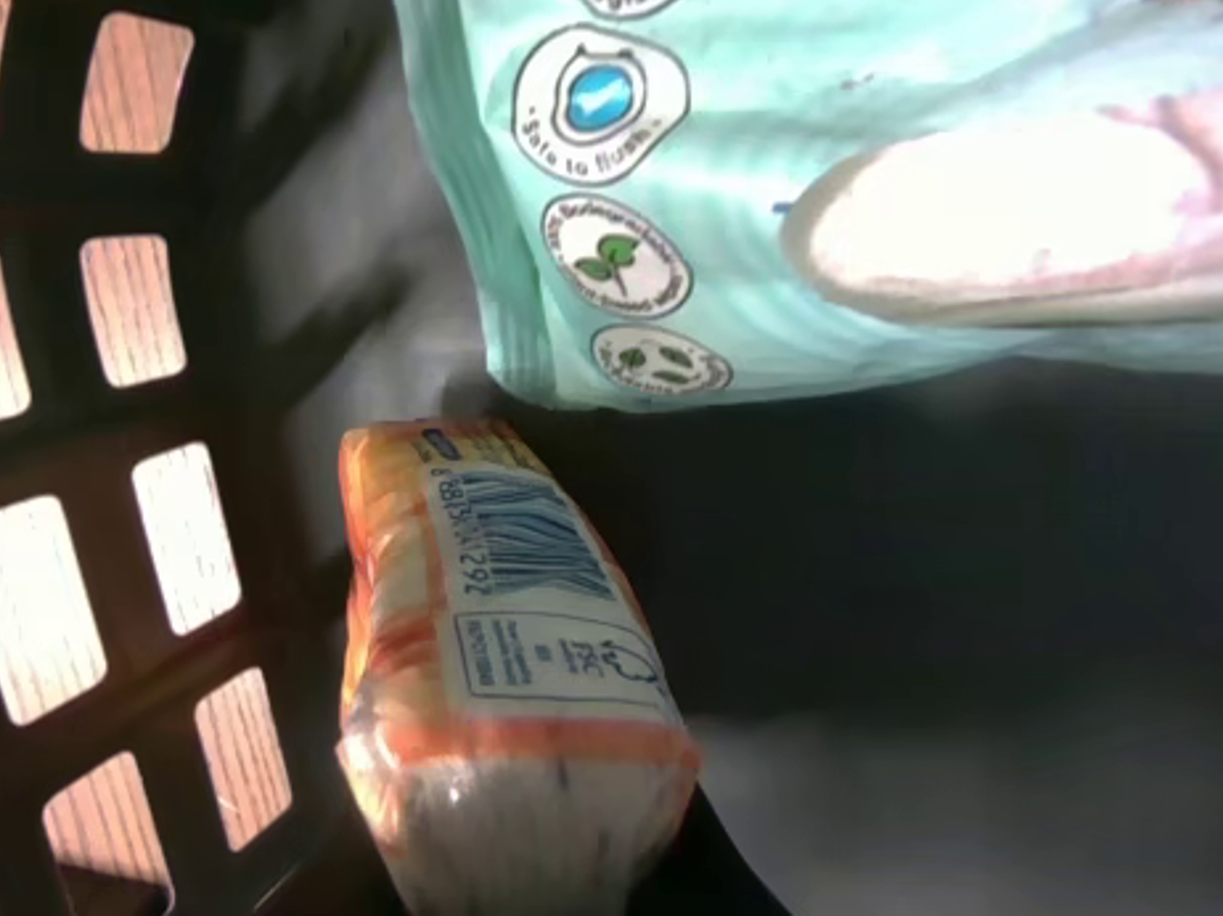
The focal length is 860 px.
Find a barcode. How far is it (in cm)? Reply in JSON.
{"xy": [528, 522], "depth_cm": 9.2}
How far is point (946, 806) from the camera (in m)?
0.114
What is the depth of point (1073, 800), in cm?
10.7
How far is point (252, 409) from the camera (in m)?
0.130
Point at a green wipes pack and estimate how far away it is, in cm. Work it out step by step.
Location: (734, 252)
Edges: (443, 186), (1216, 186)
Span in the image = 1216 - 443 = 773 px
Real span ≈ 5.9 cm
Depth = focal length · real span / span in the image = 860 · 5.9 / 773 = 6.6 cm
